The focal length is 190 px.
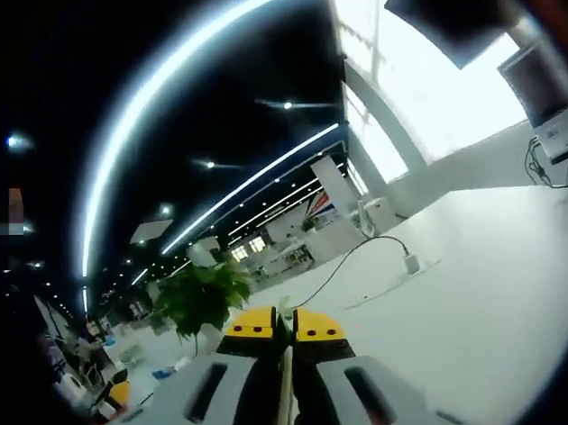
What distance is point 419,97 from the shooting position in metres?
1.09

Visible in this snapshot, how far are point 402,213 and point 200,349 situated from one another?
398.0 centimetres

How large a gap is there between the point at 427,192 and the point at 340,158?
3.76 m

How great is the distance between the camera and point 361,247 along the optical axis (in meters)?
1.01

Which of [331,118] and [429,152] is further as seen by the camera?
[331,118]

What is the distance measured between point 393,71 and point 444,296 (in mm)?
1843

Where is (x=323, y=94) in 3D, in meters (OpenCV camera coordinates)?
(0.661, -2.096, 2.855)

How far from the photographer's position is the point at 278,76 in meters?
2.21

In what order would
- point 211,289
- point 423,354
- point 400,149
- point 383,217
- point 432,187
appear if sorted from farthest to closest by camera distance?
point 383,217 → point 400,149 → point 432,187 → point 211,289 → point 423,354

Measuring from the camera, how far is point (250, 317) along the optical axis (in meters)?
0.09

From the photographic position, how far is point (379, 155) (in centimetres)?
314.4

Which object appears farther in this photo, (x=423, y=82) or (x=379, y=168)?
(x=379, y=168)

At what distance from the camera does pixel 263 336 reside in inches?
2.88

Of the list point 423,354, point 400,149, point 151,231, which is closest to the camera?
point 423,354

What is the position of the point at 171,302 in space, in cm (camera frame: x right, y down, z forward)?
(-34.8, 27.0, 46.6)

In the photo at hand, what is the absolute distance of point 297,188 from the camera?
5444 mm

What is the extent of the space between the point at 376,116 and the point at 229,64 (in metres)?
2.02

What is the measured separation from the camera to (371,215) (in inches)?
105.37

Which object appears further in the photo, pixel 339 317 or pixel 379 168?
pixel 379 168

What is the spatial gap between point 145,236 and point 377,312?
444.8cm

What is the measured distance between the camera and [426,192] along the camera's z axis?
1941mm

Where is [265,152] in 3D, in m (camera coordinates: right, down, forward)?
(-0.396, -1.268, 3.902)

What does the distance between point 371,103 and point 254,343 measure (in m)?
2.75
